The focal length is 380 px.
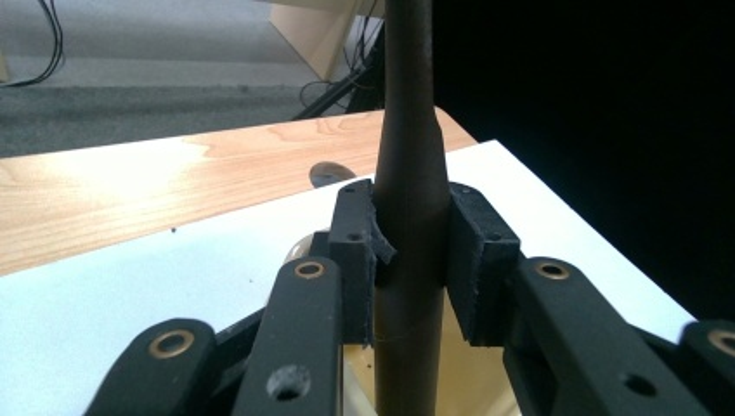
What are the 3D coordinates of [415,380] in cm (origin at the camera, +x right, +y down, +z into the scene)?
(1.3, 4.7, 10.2)

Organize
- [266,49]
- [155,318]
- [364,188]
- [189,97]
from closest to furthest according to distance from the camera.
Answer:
[364,188], [155,318], [189,97], [266,49]

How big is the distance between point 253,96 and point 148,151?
1346 millimetres

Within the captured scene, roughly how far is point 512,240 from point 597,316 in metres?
0.021

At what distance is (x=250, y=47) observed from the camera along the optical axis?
1770 millimetres

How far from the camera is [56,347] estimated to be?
6.60 inches

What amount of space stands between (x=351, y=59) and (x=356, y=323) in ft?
6.284

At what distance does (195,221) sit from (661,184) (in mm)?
1069

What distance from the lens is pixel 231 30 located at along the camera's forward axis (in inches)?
71.01

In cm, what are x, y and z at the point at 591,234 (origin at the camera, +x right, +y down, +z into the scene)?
(25.2, 3.0, 42.1)

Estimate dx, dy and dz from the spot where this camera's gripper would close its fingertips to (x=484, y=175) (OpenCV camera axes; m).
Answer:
(0.120, -0.038, 0.307)

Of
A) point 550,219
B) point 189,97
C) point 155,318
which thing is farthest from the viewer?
point 189,97

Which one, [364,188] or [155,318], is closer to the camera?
[364,188]

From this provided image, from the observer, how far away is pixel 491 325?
0.272ft

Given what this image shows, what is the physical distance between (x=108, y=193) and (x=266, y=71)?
5.185 feet

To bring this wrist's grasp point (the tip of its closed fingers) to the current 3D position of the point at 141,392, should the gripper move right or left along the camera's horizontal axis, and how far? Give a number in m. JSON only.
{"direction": "left", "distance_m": 0.039}

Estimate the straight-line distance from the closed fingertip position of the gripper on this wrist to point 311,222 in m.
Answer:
0.174

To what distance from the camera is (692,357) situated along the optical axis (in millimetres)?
59

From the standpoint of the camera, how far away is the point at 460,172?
0.406 meters

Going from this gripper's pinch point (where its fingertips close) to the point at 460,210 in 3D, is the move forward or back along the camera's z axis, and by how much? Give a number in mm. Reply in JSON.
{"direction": "back", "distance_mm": 23}

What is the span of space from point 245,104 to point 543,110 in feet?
3.498

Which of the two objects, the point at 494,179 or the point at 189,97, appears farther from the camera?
the point at 189,97

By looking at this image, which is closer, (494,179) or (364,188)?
(364,188)

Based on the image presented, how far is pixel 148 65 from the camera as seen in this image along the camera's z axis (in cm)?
140.6

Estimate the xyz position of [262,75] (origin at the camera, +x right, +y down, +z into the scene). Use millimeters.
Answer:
(-465, -589, 1661)

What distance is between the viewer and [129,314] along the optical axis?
0.188 m

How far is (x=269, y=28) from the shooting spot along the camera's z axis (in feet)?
6.448
